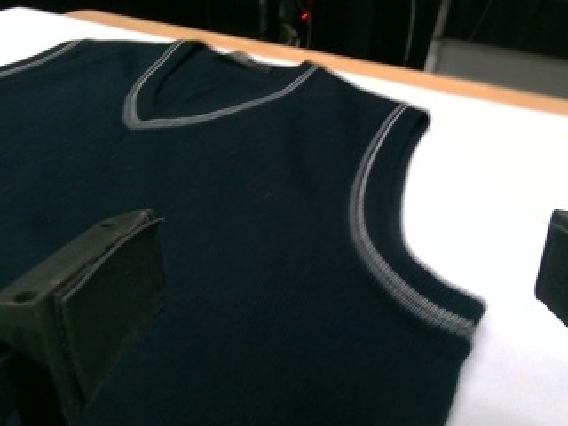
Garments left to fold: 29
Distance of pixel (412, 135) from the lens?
approximately 284 mm

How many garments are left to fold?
29 garments

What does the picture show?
A dark sleeveless V-neck garment with pale stitching lies on a white surface, with dark gripper fingers at the edges of the view.

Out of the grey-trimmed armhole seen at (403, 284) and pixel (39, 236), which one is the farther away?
pixel (39, 236)

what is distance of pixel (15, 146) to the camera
approximately 267 mm

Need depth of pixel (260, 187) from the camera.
approximately 227 mm

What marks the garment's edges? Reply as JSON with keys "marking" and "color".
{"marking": "stitched lines", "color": "light grey"}

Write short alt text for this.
A dark V-neck vest laid out on a white table between gripper fingers.

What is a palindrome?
A palindrome is a word or phrase that reads the same forwards and backwards, such as "level".

